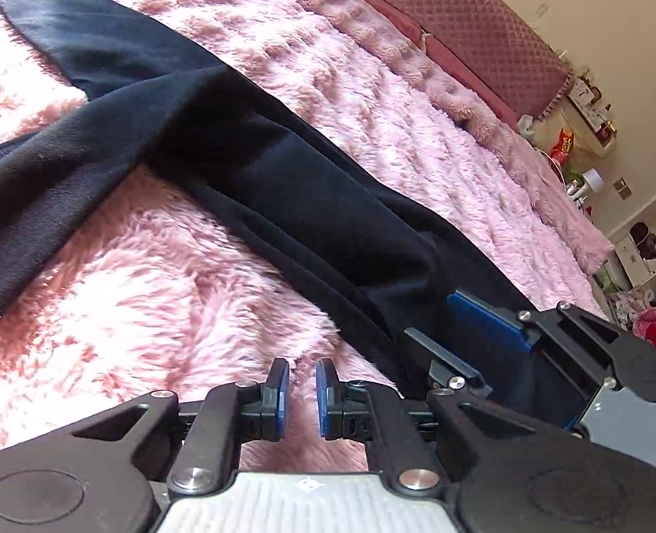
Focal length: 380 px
What is the depth value of the spot at (350, 106)?
42.1 centimeters.
Give me the range from the camera to the pink fuzzy blanket near (126, 324).
13.5 centimeters.
For the spot at (451, 45) and the spot at (510, 141), which is farther from the camera?
The spot at (451, 45).
Find the depth of the spot at (607, 282).
211.9 centimeters.
